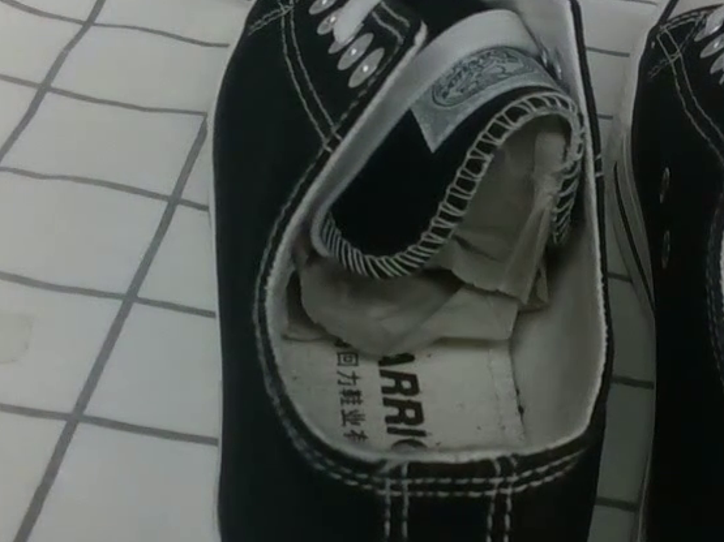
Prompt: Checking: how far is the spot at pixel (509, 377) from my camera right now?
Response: 25.7 cm

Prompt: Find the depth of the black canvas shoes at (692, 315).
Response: 22.9 cm

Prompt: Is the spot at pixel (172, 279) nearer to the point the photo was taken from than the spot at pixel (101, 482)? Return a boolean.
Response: False

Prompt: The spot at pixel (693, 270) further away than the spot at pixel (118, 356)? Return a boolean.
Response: False

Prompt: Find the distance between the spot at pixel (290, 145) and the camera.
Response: 24.5 cm

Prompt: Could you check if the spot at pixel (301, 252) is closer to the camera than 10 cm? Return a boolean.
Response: False

